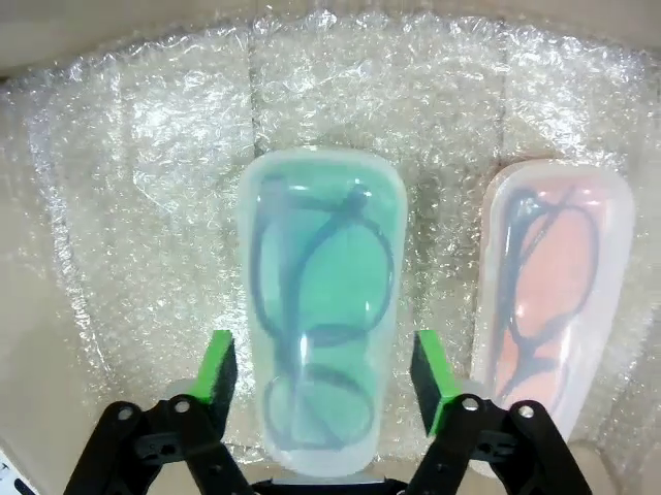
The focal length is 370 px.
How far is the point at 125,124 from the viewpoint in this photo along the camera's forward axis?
5.54 inches

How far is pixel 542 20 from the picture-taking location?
0.338 feet

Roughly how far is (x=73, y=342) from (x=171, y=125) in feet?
0.466

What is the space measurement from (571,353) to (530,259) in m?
0.057

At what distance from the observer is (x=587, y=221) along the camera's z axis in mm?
123

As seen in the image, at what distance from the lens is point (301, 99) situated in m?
0.133

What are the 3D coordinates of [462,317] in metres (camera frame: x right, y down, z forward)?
(0.060, 0.029, 0.162)

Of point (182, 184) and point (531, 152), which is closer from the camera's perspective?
point (531, 152)

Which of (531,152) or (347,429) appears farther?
(347,429)

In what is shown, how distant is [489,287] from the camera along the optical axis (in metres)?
0.137

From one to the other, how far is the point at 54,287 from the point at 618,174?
11.33 inches

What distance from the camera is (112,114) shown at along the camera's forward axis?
0.138 meters

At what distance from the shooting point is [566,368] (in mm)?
145

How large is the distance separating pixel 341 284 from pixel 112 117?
125 mm

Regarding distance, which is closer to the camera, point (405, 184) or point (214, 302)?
point (405, 184)

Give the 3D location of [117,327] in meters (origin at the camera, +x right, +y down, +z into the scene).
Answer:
(-0.124, 0.042, 0.188)

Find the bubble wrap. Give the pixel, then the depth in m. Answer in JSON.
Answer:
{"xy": [156, 155], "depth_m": 0.147}

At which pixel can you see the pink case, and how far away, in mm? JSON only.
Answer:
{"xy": [553, 299], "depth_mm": 135}

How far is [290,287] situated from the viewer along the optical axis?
14.1 cm
